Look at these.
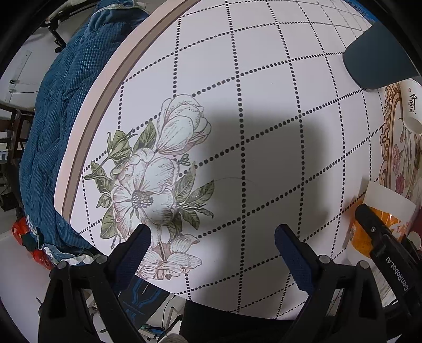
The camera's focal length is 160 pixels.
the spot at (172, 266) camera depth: 145 millimeters
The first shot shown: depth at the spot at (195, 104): 128 millimeters
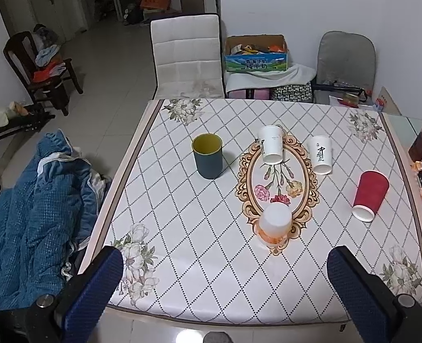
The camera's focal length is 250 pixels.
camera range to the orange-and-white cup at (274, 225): 466 millimeters
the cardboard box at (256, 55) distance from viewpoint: 1200 millimeters
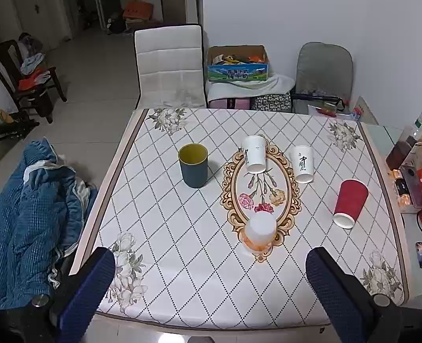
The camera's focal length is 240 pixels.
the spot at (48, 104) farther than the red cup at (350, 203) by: 1476 millimeters
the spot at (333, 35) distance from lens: 1191 millimeters
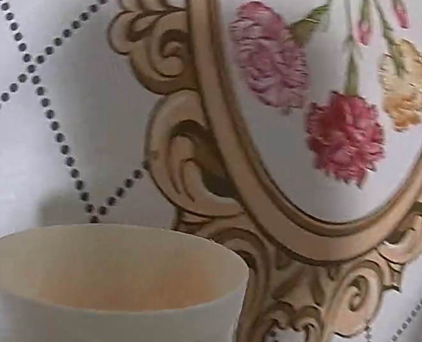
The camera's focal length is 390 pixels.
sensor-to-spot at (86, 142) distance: 140 millimeters
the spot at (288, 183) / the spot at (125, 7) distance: 98 millimeters
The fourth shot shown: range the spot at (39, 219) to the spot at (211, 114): 79 millimeters
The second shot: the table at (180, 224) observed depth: 577 millimeters
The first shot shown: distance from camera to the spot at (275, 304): 150 millimeters
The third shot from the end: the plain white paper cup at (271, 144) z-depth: 638 millimeters
